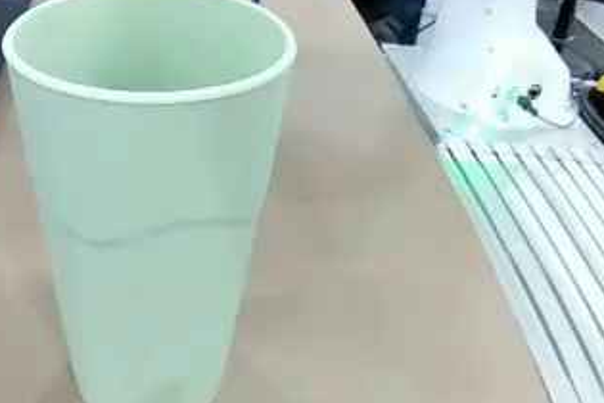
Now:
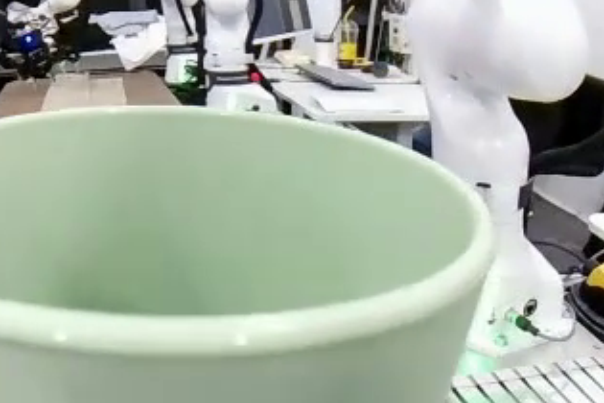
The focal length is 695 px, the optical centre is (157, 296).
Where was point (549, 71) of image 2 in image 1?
out of view
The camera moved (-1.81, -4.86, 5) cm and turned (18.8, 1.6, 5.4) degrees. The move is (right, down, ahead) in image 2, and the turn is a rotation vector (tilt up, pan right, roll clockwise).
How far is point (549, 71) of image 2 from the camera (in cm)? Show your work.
Same point in image 1: out of view, so can't triangulate
Depth ~ 55.9 cm
